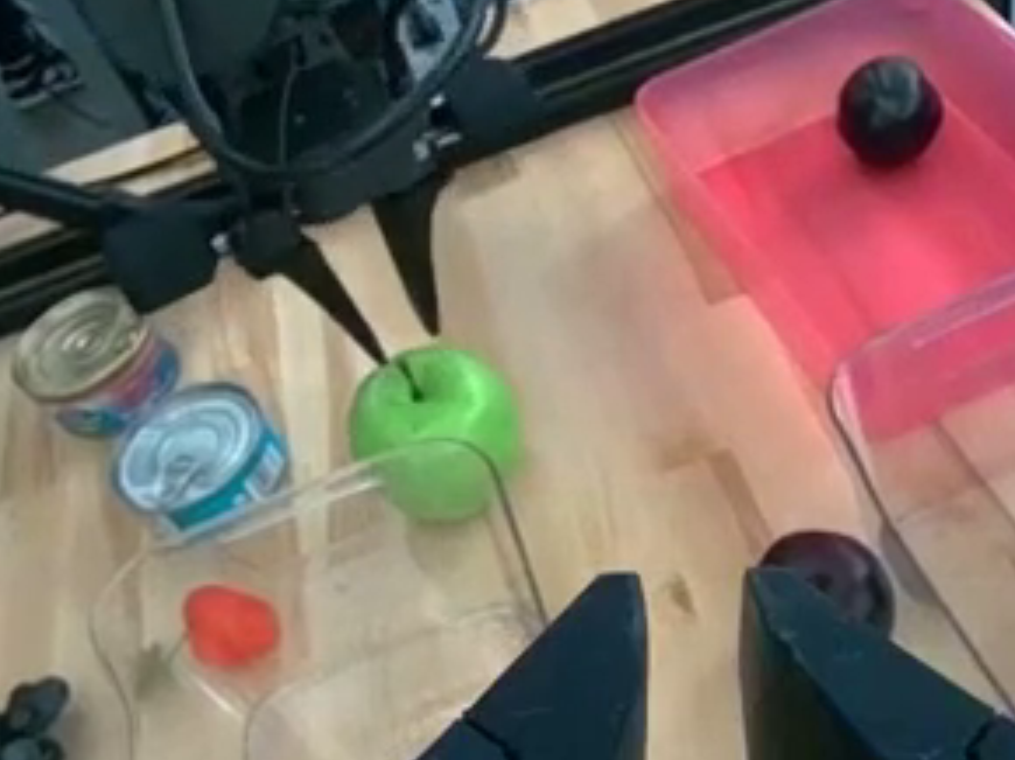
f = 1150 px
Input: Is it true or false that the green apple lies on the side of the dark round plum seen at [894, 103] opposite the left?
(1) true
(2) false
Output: (2) false
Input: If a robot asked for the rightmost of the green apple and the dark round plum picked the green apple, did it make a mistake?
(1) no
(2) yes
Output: (2) yes
